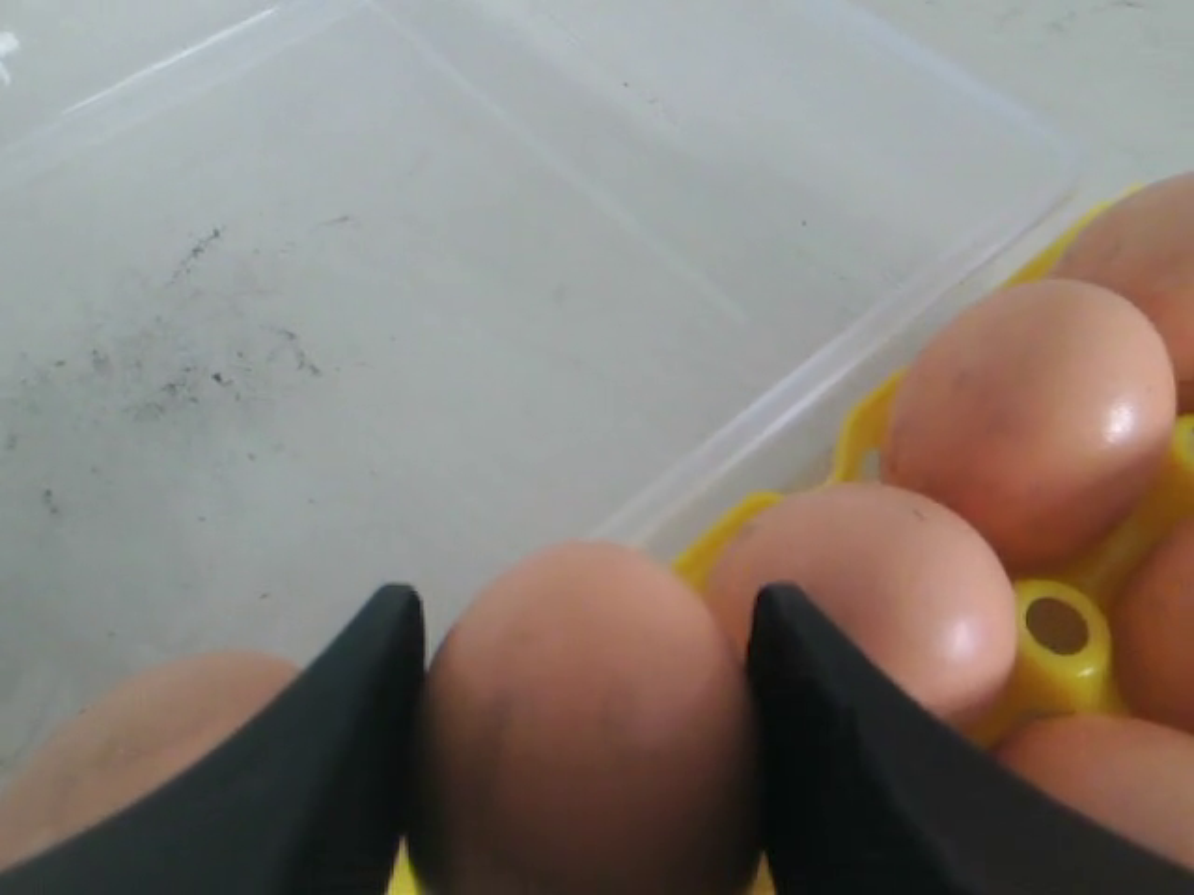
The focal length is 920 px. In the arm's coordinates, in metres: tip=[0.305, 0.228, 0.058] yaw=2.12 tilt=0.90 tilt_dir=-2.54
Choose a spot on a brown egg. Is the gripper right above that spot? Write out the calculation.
Brown egg: at (579, 746)
Going straight down, the gripper lands at: (590, 653)
Offset right in the image ≈ 0.000 m
Offset up in the image ≈ -0.017 m
Image right, in the arm's axes = (cos(yaw), sin(yaw)) = (cos(2.12), sin(2.12)) = (-0.522, 0.853)
Image up, in the arm's axes = (-sin(yaw), cos(yaw)) = (-0.853, -0.522)
Move = offset right * image right + offset up * image up = 0.000 * (-0.522, 0.853) + (-0.017) * (-0.853, -0.522) = (0.015, 0.009) m
New position = tip + move = (0.305, 0.228) + (0.015, 0.009) = (0.320, 0.237) m
Distance to move = sqrt(0.015^2 + 0.009^2) = 0.017 m
Lined up (within 0.02 m)? 0.017 < 0.02, so yes
